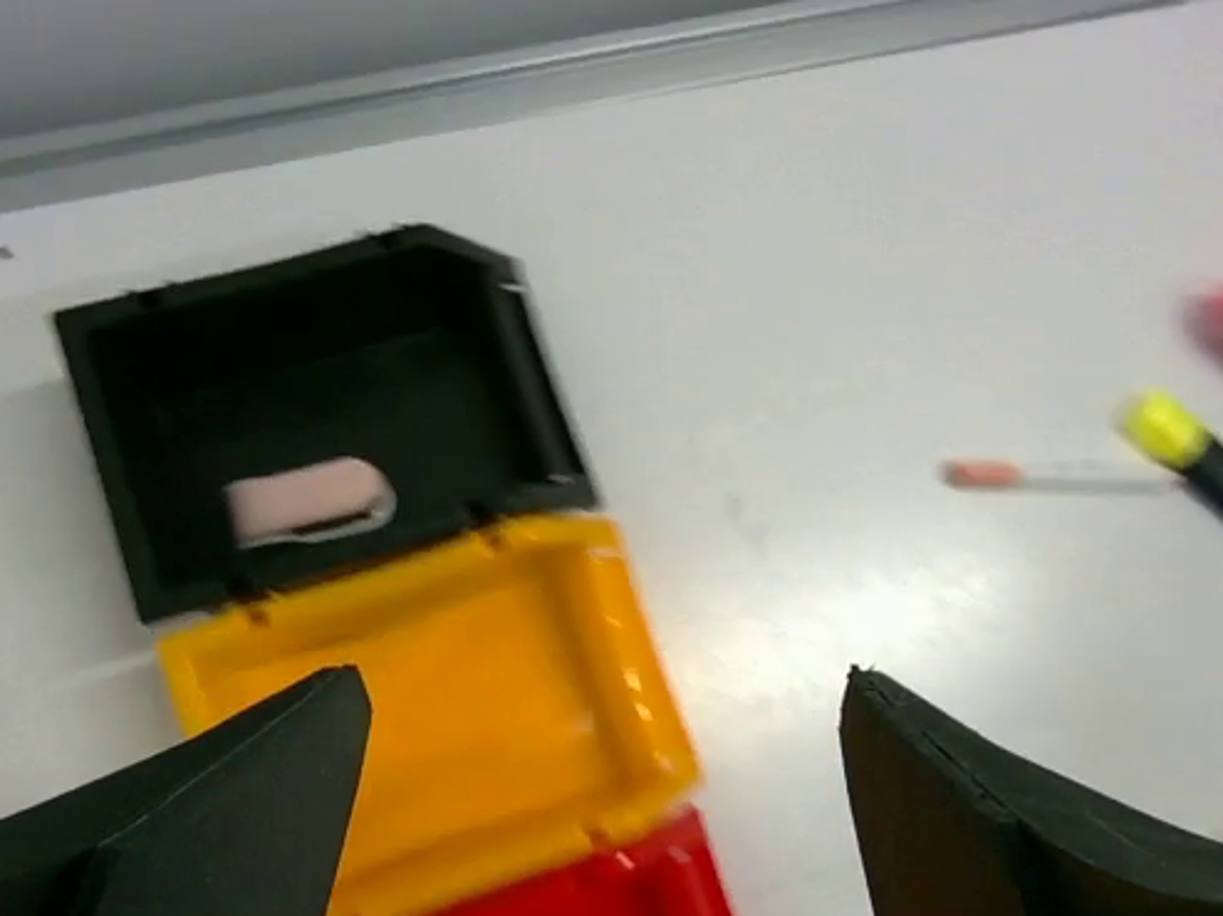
### Determine the physical width of the yellow cap located at (1159, 424).
About 30 mm, judging by the image.

### I'd like the real length of the yellow cap located at (1159, 424), please.
It comes to about 42 mm.

